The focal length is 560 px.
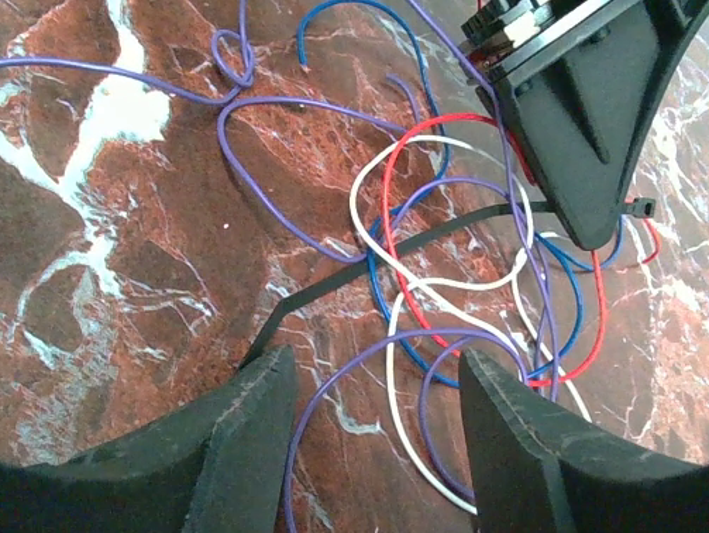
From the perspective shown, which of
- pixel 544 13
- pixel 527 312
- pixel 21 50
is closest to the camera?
pixel 21 50

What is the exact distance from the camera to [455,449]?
0.570 ft

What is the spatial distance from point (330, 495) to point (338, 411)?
0.91 inches

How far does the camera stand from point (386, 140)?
0.705ft

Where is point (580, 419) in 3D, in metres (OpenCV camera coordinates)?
(0.038, 0.026, 0.091)

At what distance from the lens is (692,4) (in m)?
0.18

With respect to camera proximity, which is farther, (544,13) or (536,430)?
(544,13)

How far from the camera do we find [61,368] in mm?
126

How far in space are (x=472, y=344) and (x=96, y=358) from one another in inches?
4.79

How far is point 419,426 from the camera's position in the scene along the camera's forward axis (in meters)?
0.17

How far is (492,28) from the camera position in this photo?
0.561ft

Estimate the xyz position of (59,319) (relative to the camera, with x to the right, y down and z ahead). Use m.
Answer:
(-0.068, 0.012, 0.130)

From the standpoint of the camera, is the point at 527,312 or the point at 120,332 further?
the point at 527,312

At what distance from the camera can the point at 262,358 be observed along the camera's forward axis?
0.440 feet

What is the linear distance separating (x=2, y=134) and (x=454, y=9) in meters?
0.22

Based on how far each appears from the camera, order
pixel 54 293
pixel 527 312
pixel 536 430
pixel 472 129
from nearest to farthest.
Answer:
pixel 536 430 → pixel 54 293 → pixel 527 312 → pixel 472 129

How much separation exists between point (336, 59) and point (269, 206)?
0.08 meters

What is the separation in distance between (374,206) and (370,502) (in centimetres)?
9.9

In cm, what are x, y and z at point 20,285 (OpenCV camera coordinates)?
(-7.6, 0.4, 12.8)

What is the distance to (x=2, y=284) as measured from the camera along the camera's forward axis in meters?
0.13

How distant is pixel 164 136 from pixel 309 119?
0.05 metres

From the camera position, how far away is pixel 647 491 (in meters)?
0.04

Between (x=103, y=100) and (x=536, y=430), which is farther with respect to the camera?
(x=103, y=100)
